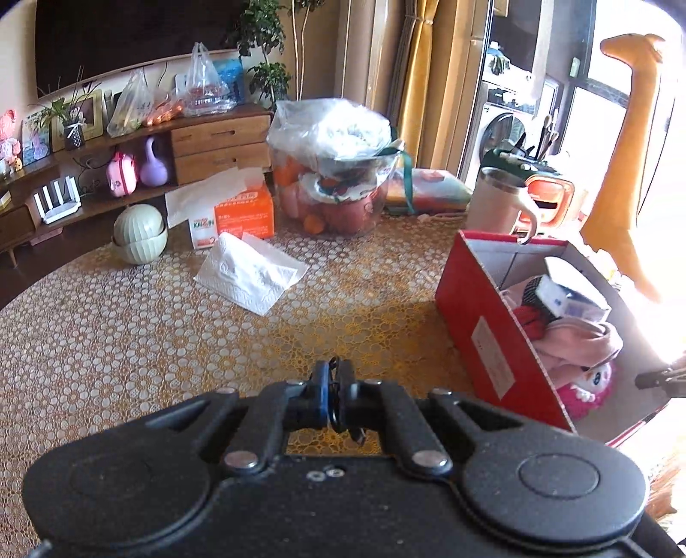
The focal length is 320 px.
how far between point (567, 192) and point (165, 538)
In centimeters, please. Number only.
74.9
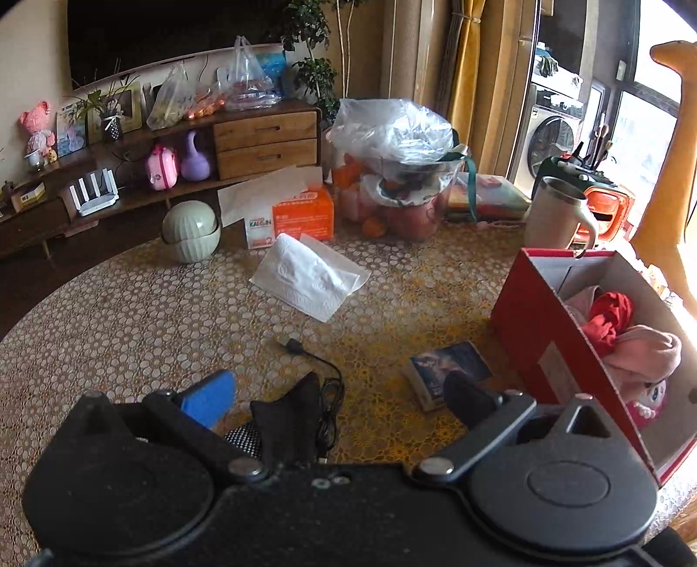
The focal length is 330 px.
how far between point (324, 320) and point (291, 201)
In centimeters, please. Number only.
17.9
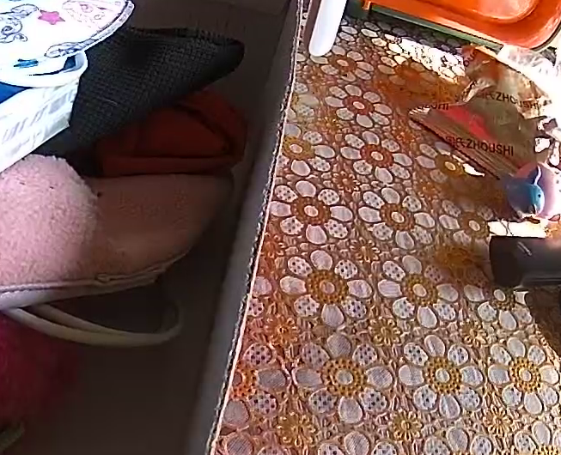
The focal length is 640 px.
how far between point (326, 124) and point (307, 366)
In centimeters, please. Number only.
15.8
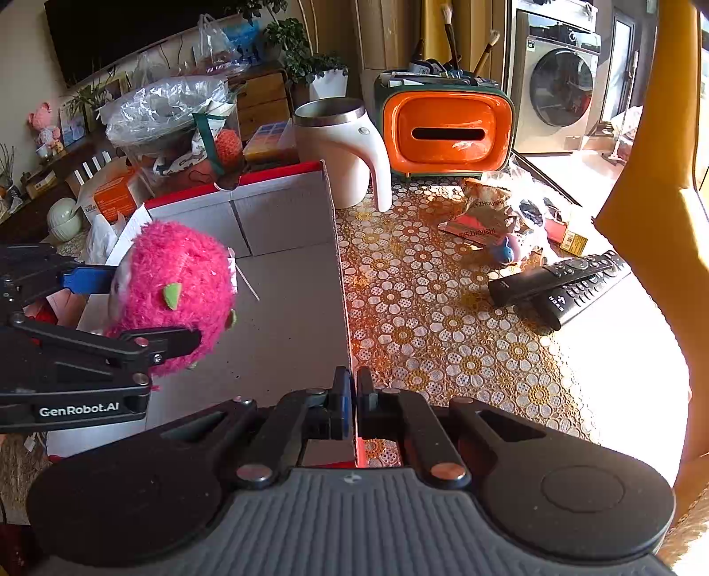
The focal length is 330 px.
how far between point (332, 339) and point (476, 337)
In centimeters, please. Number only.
12.9
